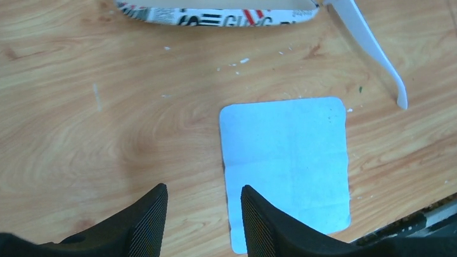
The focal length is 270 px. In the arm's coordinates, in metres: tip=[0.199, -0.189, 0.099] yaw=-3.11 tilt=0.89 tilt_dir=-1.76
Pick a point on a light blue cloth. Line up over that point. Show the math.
Light blue cloth: pixel (283, 136)
Where the gripper would land: (176, 174)
Offset right in the image ≈ 0.103 m
Offset up in the image ≈ 0.036 m
Image right, in the arm's axes = (cos(yaw), sin(yaw)) = (cos(-3.11), sin(-3.11)) = (-1.000, -0.032)
Image up, in the arm's axes = (-sin(yaw), cos(yaw)) = (0.032, -1.000)
Move = offset right × image right + offset up × image up = 0.103 × (-1.000, -0.032) + 0.036 × (0.032, -1.000) = (-0.102, -0.039) m
Goal = tip + move = (0.199, -0.189) + (-0.102, -0.039) = (0.097, -0.228) m
Length of the move = √((-0.102)² + (-0.039)²) = 0.109 m
Lined up before moving (within 0.02 m)? 0.109 ≥ 0.02, so no
